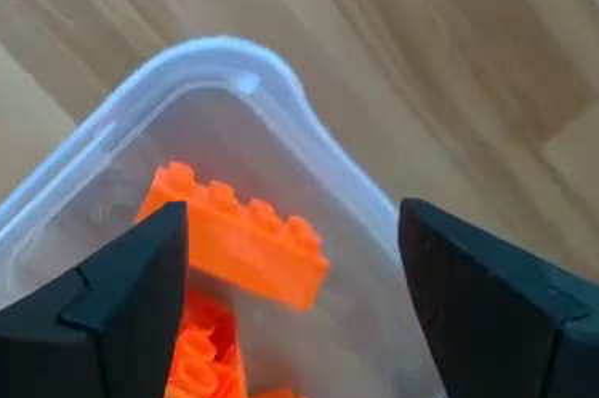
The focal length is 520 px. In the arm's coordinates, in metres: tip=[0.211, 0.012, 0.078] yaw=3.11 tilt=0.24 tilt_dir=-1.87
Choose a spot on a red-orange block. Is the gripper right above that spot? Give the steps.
Red-orange block: at (257, 250)
Where the gripper would land: (260, 148)
Offset right in the image ≈ -0.003 m
Offset up in the image ≈ -0.030 m
Image right, in the arm's axes = (cos(yaw), sin(yaw)) = (cos(3.11), sin(3.11)) = (-1.000, 0.032)
Image up, in the arm's axes = (-sin(yaw), cos(yaw)) = (-0.032, -1.000)
Move = offset right × image right + offset up × image up = -0.003 × (-1.000, 0.032) + (-0.030) × (-0.032, -1.000) = (0.004, 0.030) m
Target = tip + move = (0.211, 0.012) + (0.004, 0.030) = (0.215, 0.042) m
Distance to move = √(0.004² + 0.030²) = 0.030 m
Lined up (within 0.02 m)? 0.030 ≥ 0.02, so no
